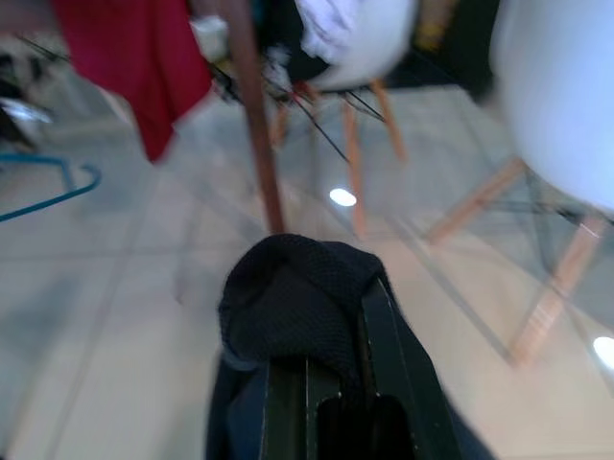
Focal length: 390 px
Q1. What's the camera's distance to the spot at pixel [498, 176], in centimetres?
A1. 85 cm.

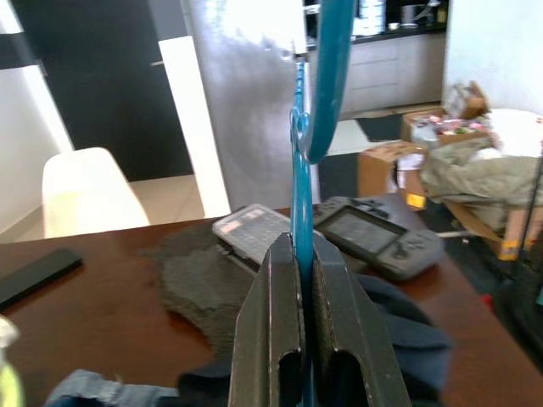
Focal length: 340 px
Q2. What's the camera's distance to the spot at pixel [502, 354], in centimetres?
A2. 33 cm.

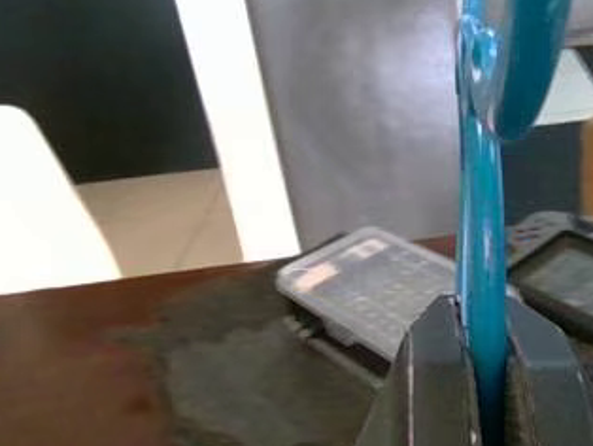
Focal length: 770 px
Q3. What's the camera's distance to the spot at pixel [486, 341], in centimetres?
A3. 9 cm.

